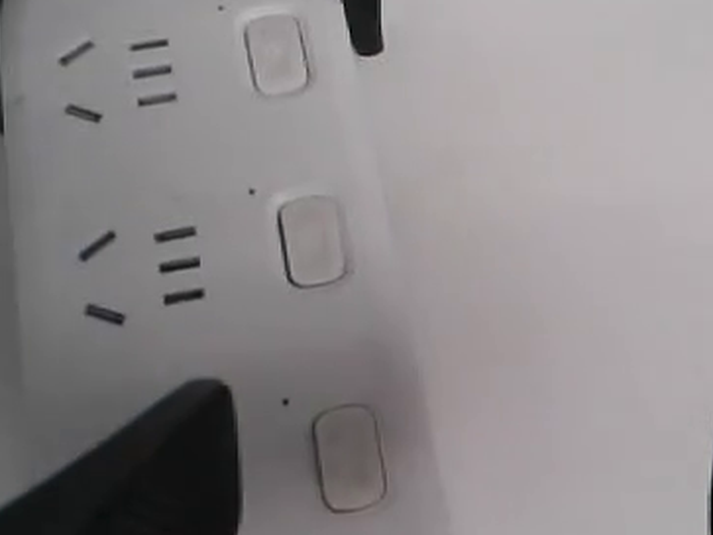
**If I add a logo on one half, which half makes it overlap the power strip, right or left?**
Left

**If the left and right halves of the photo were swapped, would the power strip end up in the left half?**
No

